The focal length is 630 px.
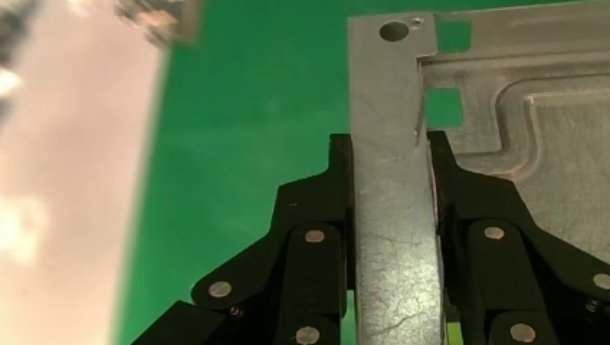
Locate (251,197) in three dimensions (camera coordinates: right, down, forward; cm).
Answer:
(-3.3, 1.5, 39.8)

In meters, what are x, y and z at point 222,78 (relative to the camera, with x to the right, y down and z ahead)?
(-0.058, -0.068, 0.449)

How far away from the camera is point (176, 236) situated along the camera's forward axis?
0.41 m

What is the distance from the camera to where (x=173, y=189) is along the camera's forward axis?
42.9cm

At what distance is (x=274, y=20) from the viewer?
45.0cm

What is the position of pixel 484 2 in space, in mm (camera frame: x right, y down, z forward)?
(112, -106, 379)

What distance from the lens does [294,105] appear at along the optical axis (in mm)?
413

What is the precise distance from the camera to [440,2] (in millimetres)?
393

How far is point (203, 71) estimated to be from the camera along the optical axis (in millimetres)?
460

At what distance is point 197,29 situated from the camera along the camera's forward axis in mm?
482

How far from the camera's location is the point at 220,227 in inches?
15.71

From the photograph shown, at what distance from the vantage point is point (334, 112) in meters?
0.40
